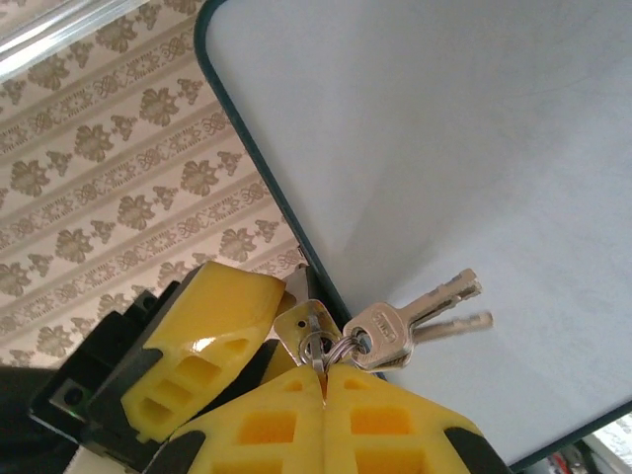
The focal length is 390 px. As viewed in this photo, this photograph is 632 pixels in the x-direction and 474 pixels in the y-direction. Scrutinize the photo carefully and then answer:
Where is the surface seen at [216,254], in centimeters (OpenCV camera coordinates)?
(-19.3, 3.3, 72.8)

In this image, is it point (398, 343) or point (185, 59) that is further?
point (185, 59)

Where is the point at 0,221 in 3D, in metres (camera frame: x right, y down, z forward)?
(-0.577, -0.027, 0.691)

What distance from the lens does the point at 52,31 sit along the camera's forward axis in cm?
62.6

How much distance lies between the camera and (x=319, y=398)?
0.241 ft

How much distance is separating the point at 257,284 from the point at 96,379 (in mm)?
84

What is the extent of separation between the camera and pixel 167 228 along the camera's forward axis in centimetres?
71.4

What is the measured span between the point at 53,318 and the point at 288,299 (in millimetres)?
803

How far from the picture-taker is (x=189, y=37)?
663 mm

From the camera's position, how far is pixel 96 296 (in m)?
0.72

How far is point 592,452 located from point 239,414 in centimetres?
41.8

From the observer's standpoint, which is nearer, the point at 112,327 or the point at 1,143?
the point at 112,327

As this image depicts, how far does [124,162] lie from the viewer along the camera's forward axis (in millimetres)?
690

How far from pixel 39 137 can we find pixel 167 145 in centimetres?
22.1

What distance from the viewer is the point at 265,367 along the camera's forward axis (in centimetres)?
16.3

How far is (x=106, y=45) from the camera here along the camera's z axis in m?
0.66

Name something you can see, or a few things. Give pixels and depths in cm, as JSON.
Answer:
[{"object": "key", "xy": [384, 334], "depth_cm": 10.8}]

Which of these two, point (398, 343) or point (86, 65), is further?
point (86, 65)
